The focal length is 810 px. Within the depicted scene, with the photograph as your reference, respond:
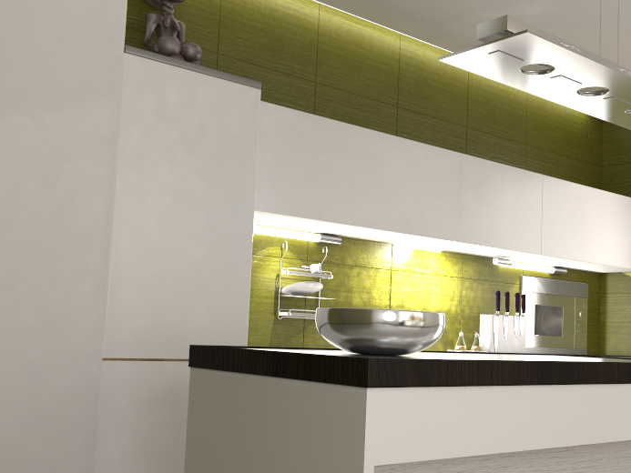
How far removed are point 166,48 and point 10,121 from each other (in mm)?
742

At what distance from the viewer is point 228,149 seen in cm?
291

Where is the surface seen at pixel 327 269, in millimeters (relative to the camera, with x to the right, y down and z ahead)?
(56, 154, 3738)

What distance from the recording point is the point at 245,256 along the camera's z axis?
2920 mm

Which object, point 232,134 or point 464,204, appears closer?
point 232,134

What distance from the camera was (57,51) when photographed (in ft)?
8.37

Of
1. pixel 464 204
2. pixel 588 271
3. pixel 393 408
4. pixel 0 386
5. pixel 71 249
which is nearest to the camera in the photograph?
pixel 393 408

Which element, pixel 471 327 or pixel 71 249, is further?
pixel 471 327

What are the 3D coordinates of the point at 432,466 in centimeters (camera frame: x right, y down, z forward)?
(27, 53, 184)

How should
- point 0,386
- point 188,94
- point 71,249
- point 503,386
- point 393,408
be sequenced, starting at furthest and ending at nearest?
point 188,94
point 71,249
point 0,386
point 503,386
point 393,408

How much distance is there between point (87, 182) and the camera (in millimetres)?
2581

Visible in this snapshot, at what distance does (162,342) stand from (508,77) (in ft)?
4.61

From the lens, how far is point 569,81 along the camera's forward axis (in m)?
2.47

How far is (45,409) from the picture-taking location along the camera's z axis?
2.45 m

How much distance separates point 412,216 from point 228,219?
1.06 m

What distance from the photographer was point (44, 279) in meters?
2.48

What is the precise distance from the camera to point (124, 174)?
8.73 feet

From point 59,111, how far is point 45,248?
1.40ft

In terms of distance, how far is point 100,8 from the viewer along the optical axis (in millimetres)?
2646

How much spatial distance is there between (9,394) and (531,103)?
345 centimetres

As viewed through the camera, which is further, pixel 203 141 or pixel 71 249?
pixel 203 141

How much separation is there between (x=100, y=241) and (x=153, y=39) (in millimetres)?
1052

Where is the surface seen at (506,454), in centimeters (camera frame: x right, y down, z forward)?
(48, 55, 200)
